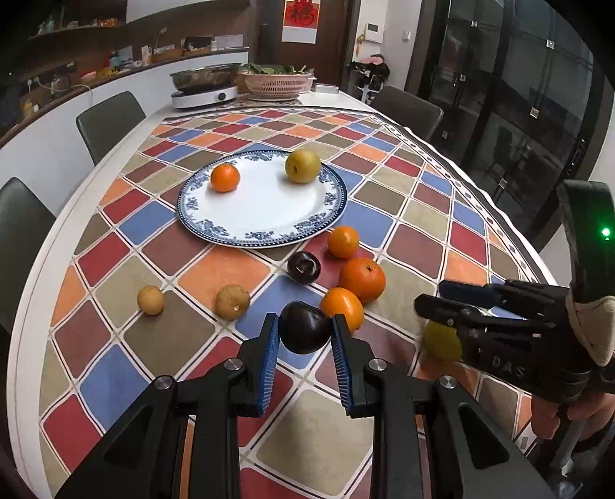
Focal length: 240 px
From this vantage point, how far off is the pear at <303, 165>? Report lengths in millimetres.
Close to 287 millimetres.
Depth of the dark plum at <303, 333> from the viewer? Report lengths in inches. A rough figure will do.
The camera is 4 inches from the dark plum at <303, 333>.
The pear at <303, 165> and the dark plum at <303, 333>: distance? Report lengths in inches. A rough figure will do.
It comes to 9 inches.
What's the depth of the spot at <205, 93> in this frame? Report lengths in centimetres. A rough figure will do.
Around 57 centimetres.
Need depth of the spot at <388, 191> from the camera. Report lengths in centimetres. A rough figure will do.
Approximately 34 centimetres.
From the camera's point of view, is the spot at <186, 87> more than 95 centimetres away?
Nope
